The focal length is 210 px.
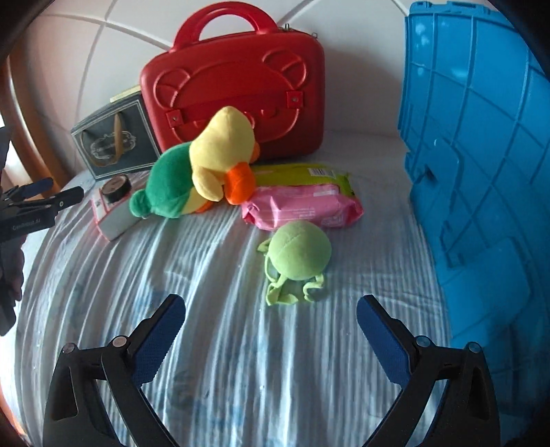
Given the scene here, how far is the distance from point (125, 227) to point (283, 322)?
0.946ft

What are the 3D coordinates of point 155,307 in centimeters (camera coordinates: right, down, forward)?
(-13.7, 8.7, 21.4)

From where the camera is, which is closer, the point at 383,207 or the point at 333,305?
the point at 333,305

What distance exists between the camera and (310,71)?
0.237m

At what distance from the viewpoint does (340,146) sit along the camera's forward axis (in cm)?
40.2

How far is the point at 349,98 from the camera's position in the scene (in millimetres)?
380

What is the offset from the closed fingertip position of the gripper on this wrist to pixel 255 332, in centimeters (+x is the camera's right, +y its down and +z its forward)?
(-1.6, 5.6, 5.4)

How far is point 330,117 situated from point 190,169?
0.352 m

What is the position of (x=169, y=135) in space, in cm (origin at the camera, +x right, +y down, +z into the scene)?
(-16.8, -16.1, 29.6)

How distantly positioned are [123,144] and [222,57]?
0.968ft

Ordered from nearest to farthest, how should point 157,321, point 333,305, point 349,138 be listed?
1. point 157,321
2. point 333,305
3. point 349,138

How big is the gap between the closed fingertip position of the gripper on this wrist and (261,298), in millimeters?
83

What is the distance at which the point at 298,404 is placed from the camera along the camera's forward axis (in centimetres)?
13.6

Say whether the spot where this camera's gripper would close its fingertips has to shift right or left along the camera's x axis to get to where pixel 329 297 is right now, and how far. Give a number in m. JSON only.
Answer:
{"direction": "right", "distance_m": 0.058}

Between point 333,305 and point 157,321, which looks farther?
point 333,305

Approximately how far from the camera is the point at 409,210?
0.279 metres

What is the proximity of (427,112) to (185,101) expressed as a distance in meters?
0.319

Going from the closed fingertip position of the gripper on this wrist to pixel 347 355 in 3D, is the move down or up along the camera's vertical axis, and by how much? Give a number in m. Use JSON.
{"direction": "down", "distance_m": 0.073}

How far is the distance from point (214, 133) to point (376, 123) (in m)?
0.393

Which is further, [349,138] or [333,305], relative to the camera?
[349,138]

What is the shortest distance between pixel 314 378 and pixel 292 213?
0.585 feet

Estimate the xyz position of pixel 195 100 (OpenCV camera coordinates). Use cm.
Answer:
(-11.3, -19.8, 25.8)

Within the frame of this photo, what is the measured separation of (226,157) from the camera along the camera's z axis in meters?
0.225

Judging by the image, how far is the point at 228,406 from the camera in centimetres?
13.8

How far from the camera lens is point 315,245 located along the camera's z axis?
20.4 centimetres

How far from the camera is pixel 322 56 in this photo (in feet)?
0.754

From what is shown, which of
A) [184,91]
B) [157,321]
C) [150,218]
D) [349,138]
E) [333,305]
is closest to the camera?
[157,321]
